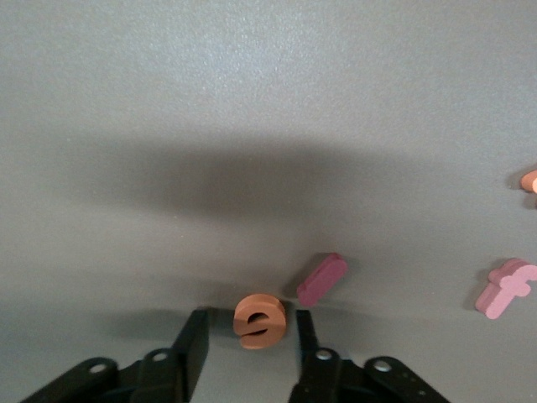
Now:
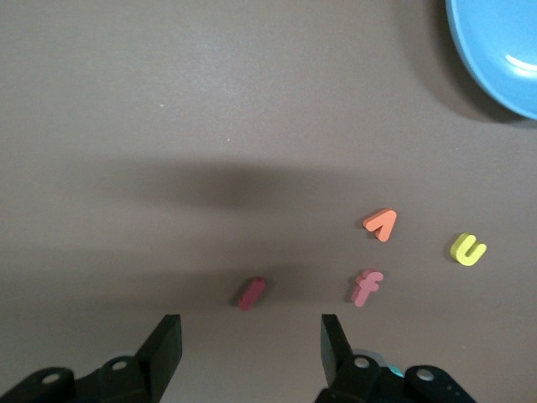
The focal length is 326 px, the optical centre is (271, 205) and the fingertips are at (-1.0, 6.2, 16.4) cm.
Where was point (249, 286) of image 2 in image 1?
[320, 267]
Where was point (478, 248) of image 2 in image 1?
out of view
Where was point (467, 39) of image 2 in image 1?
out of view
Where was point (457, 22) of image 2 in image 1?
out of view
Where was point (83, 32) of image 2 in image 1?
out of view
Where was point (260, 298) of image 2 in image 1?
[334, 288]
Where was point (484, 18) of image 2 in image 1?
out of view
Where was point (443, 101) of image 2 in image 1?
out of view
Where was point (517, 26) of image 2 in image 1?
out of view
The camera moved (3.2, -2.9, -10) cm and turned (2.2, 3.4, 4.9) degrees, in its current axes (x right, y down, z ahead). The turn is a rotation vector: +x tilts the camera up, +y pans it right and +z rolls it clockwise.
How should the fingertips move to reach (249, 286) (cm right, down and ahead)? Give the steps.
Match in image 1: (320, 267)
Lens distortion: small
Corrected for the turn = (320, 267) rotated by (-2.2, -3.4, -4.9) degrees = (306, 276)
Parallax in x = 306 - 249 = 57 px
Pixels from centre = 306 - 271 = 35 px
Depth = (focal length * move right - pixels from centre * move ahead) / parallax = (326 * 3.2 - 35 * (-10)) / 57 = (1043.2 - (-350)) / 57 = 1393.2 / 57 = 24.4 cm
Right of the camera = (x - centre x) * depth / focal length = (249 - 271) * 24.4 / 326 = -1.6 cm
Down from the camera = (y - centre y) * depth / focal length = (286 - 205) * 24.4 / 326 = 6.1 cm
From the fingertips = (right, down, depth) - fingertips = (-1.6, 6.1, 24.4) - (-1.0, 6.2, 16.4) = (-0.6, -0.1, 8.0) cm
Would closing now pinch that exact spot? no
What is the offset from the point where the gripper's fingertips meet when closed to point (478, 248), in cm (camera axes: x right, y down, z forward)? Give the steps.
Match in image 1: out of view, so can't triangulate
Depth: about 26.6 cm
Right of the camera: about 17.1 cm
Down from the camera: about 3.6 cm
From the fingertips = (right, down, depth) - fingertips = (17.1, 3.6, 26.6) - (-1.0, 6.2, 16.4) = (18.1, -2.6, 10.2) cm
Would closing now pinch that exact spot? no
